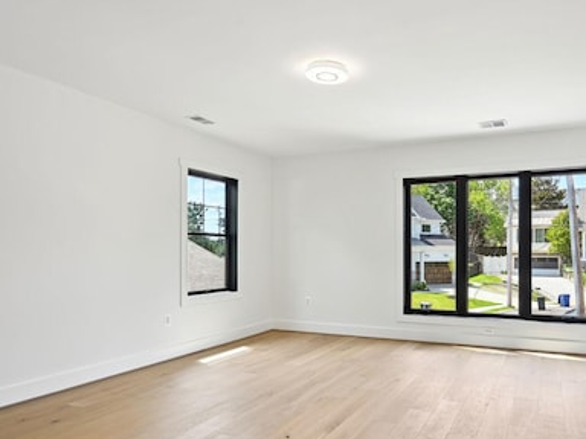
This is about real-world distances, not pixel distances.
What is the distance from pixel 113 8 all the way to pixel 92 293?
2470 millimetres

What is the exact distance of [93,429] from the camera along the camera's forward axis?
3082mm

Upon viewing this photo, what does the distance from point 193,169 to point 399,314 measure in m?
3.05

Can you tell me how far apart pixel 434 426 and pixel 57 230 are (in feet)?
10.9

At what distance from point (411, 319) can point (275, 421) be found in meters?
3.00

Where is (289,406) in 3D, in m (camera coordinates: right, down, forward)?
(-0.02, 1.38, 3.31)

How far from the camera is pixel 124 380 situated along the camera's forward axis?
422 centimetres

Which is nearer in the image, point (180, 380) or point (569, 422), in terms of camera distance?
point (569, 422)

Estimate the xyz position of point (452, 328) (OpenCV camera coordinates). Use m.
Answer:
(1.95, 1.34, 5.26)

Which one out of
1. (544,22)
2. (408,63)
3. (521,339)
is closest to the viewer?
(544,22)

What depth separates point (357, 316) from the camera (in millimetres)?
5937

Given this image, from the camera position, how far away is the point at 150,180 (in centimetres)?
492

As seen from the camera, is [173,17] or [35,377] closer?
[173,17]

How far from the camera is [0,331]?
12.0 ft

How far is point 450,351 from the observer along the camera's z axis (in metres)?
4.86

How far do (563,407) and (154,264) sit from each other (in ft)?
12.9

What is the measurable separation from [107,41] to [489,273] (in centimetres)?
445

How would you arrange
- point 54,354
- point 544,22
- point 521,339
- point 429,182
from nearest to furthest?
point 544,22 < point 54,354 < point 521,339 < point 429,182

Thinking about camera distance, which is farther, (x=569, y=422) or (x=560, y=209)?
(x=560, y=209)

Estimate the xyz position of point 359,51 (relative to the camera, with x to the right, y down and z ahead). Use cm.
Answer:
(47, -114, 314)

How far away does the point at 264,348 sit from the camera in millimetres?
5350

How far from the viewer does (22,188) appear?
3.88 m

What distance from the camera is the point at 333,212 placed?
6251mm
